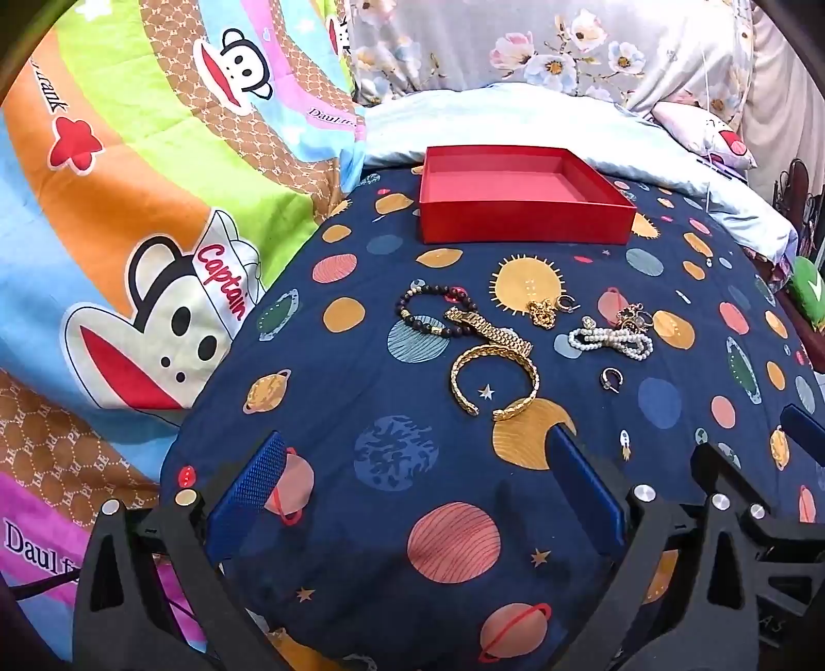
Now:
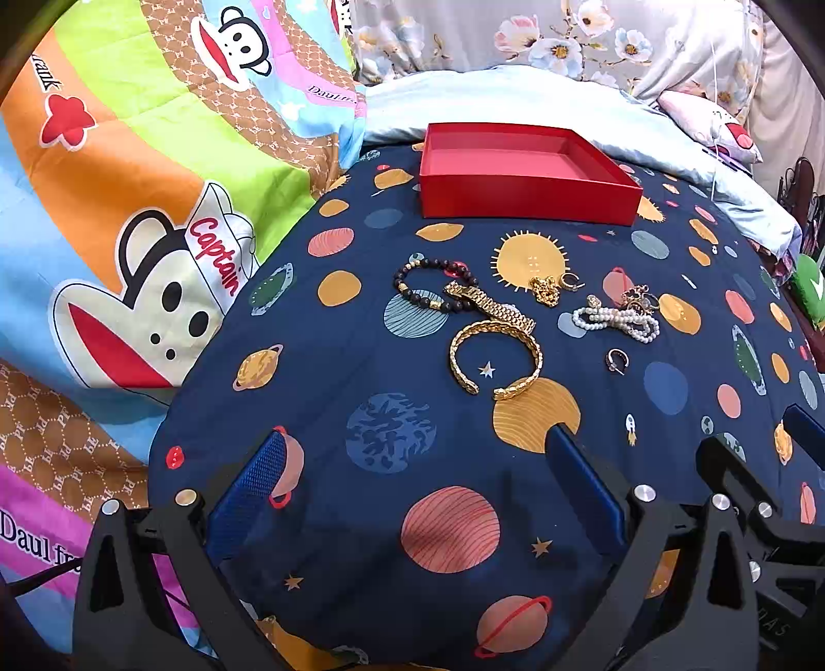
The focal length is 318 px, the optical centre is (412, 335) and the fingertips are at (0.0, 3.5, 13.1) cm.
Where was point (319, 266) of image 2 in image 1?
[324, 292]
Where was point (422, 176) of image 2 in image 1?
[421, 202]
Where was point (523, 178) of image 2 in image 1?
[520, 203]
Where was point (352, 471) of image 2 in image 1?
[360, 489]
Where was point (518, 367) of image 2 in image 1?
[516, 388]
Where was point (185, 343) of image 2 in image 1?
[195, 366]
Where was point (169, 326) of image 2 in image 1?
[179, 350]
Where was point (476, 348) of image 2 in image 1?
[476, 371]
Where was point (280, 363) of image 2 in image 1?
[289, 387]
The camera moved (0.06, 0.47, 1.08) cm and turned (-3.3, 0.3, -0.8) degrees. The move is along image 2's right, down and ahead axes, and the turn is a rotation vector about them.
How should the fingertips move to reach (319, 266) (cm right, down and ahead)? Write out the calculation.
In image 1: (324, 292)
Lens distortion: small
With the camera's turn undone = (324, 292) rotated by (3.3, -0.3, 0.8) degrees = (322, 272)
Disparity in y = 272 − 266 = 6 px, too small to triangulate
Depth by eye ≈ 27.9 cm
Right of the camera ≈ -8.6 cm
Down from the camera ≈ -6.4 cm
From the fingertips = (right, down, depth) − fingertips = (-8.6, -6.4, 27.9) − (0.0, 3.5, 13.1) = (-8.6, -9.9, 14.8) cm
Would the fingertips close on that exact spot? no
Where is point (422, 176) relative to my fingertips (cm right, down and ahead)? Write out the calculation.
In image 1: (421, 202)
Lens distortion: small
With the camera's turn undone = (421, 202) rotated by (3.3, -0.3, 0.8) degrees = (422, 180)
Disparity in y = 180 − 176 = 4 px, too small to triangulate
Depth by eye ≈ 27.4 cm
Right of the camera ≈ 0.9 cm
Down from the camera ≈ -15.0 cm
From the fingertips = (right, down, depth) − fingertips = (0.9, -15.0, 27.4) − (0.0, 3.5, 13.1) = (0.9, -18.5, 14.3) cm
Would the fingertips close on that exact spot? no
